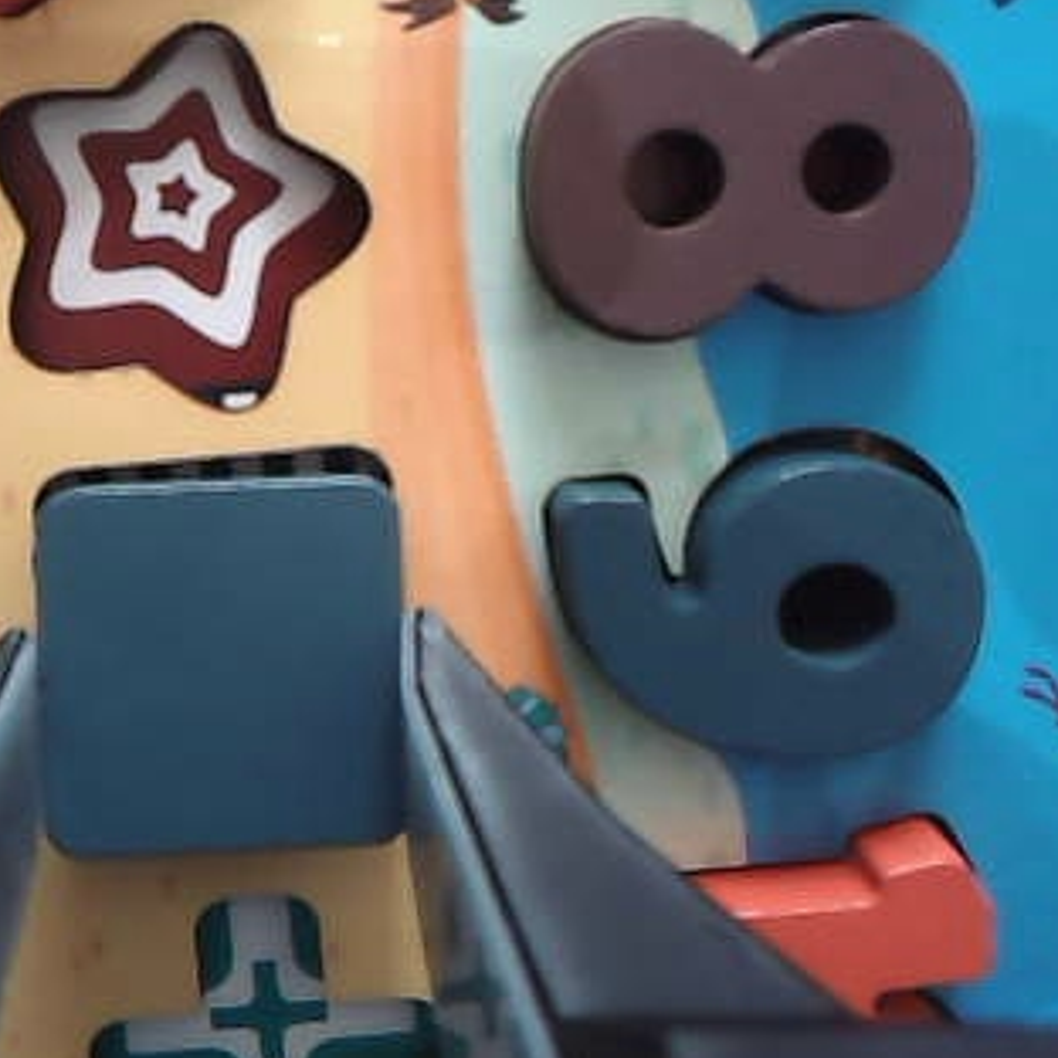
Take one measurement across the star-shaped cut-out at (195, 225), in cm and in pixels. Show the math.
Real size: about 3.3 cm
Endpoints: (11, 305), (335, 166)
Size in pixels = sqrt((335 - 11)^2 + (305 - 166)^2) = 353 px
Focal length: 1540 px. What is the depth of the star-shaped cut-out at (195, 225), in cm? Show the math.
Depth = focal length * real size / size in pixels = 1540 * 3.3 / 353 = 14.4 cm
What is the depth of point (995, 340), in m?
0.143
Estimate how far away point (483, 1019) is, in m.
0.101
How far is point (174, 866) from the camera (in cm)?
15.0
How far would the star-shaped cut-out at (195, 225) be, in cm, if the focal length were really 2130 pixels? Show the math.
Depth = focal length * real size / size in pixels = 2130 * 3.3 / 353 = 19.9 cm
